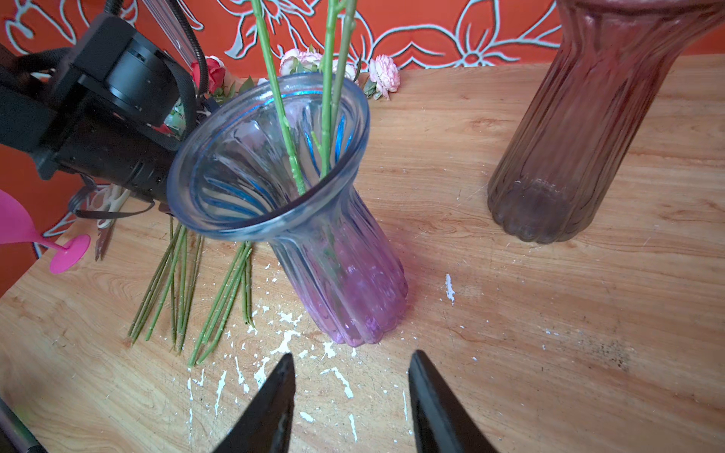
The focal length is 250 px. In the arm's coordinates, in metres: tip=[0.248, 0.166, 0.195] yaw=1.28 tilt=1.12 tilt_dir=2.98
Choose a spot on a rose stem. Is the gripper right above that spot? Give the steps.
Rose stem: pixel (275, 88)
Going straight down, the gripper lands at: (405, 400)
Error right in the image ≈ -0.036 m
Error up in the image ≈ 0.124 m
Image right, in the arm's axes = (cos(yaw), sin(yaw)) = (cos(1.28), sin(1.28)) = (0.287, 0.958)
Image up, in the arm's axes = (-sin(yaw), cos(yaw)) = (-0.958, 0.287)
Move = error right × image right + error up × image up = -0.036 × (0.287, 0.958) + 0.124 × (-0.958, 0.287) = (-0.129, 0.001) m
Target = tip + move = (0.248, 0.166) + (-0.129, 0.001) = (0.119, 0.167) m
Distance to move = √((-0.129)² + 0.001²) = 0.129 m
Lined up (within 0.02 m)? 0.129 ≥ 0.02, so no
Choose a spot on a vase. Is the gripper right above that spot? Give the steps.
Vase: pixel (625, 40)
Going straight down, the gripper lands at: (405, 400)
Error right in the image ≈ 0.153 m
Error up in the image ≈ 0.141 m
Image right, in the arm's axes = (cos(yaw), sin(yaw)) = (cos(1.28), sin(1.28)) = (0.287, 0.958)
Image up, in the arm's axes = (-sin(yaw), cos(yaw)) = (-0.958, 0.287)
Move = error right × image right + error up × image up = 0.153 × (0.287, 0.958) + 0.141 × (-0.958, 0.287) = (-0.091, 0.187) m
Target = tip + move = (0.248, 0.166) + (-0.091, 0.187) = (0.157, 0.353) m
Distance to move = √((-0.091)² + 0.187²) = 0.208 m
Lined up (within 0.02 m)? 0.208 ≥ 0.02, so no
